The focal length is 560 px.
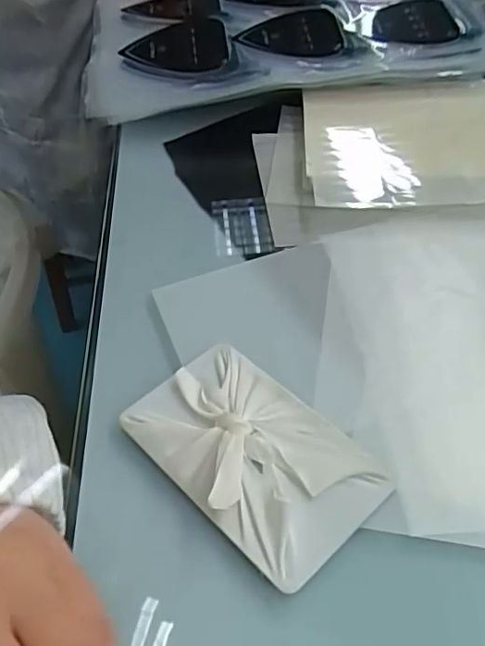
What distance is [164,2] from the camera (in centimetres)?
49.9

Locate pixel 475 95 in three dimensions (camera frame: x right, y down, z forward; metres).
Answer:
(0.175, -0.170, 0.437)

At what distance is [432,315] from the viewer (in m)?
0.311

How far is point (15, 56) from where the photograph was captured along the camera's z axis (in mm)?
852

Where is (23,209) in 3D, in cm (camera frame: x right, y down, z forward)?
(-29.4, -15.1, 76.3)

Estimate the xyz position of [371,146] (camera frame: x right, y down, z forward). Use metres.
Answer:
(0.105, -0.142, 0.470)

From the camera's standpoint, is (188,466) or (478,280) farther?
(478,280)

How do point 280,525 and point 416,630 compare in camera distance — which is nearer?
point 416,630

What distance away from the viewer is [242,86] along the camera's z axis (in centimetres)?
42.6

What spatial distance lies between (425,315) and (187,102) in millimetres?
243

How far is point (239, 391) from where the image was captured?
269 mm

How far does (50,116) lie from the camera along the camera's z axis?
2.916ft

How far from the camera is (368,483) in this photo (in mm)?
238

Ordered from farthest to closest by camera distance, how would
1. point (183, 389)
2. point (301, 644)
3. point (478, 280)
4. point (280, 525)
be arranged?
point (478, 280), point (183, 389), point (280, 525), point (301, 644)

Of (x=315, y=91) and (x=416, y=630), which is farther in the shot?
(x=315, y=91)

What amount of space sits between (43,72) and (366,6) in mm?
567

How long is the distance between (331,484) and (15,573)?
12.8 cm

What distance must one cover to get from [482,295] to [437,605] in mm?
173

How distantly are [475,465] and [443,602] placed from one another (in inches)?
2.46

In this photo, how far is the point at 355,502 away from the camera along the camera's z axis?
0.233 m

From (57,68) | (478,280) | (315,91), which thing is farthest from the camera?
(57,68)

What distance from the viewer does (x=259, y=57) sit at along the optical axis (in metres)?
0.435

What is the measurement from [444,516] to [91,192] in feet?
2.906
